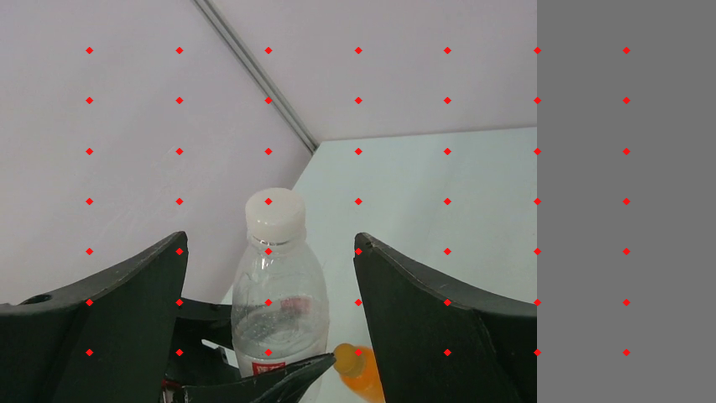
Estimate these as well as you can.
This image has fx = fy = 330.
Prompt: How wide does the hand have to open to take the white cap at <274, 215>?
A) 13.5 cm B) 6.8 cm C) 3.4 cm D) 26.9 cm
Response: C

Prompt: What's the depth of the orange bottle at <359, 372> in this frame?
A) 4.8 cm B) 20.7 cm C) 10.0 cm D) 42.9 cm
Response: D

